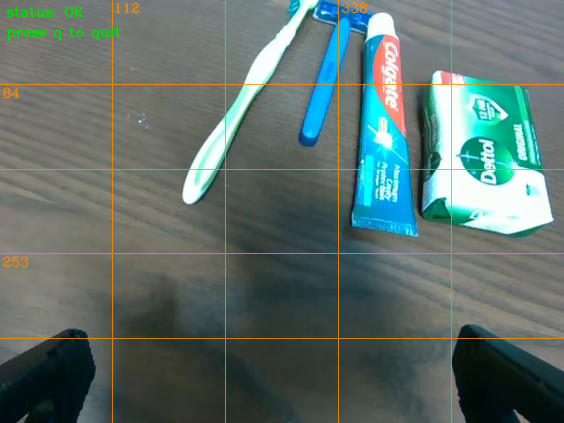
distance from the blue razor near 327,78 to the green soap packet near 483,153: 10cm.
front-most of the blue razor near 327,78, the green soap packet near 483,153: The green soap packet.
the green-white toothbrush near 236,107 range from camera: 21cm.
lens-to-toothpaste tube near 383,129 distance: 20cm.
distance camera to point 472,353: 9cm.
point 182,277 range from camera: 17cm.
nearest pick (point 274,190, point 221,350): Point 221,350.
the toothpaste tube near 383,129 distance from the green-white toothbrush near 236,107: 8cm.
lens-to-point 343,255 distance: 19cm.
